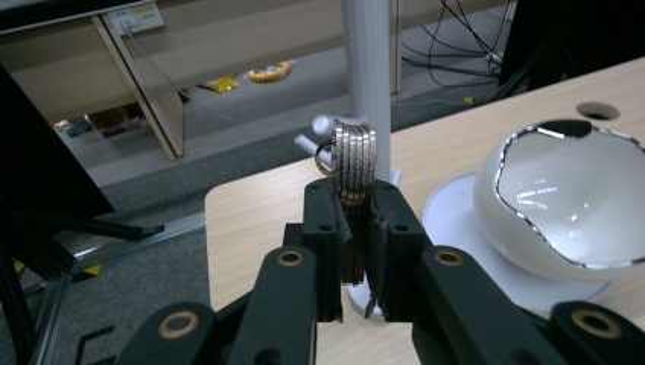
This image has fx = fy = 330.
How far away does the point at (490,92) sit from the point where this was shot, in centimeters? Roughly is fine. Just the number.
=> 176
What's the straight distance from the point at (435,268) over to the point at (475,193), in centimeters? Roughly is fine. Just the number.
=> 26
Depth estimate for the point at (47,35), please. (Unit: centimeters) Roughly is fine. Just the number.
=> 122
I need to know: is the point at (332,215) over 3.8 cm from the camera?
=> Yep.
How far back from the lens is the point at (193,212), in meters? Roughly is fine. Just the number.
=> 1.37
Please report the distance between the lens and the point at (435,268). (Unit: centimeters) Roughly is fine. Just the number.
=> 7
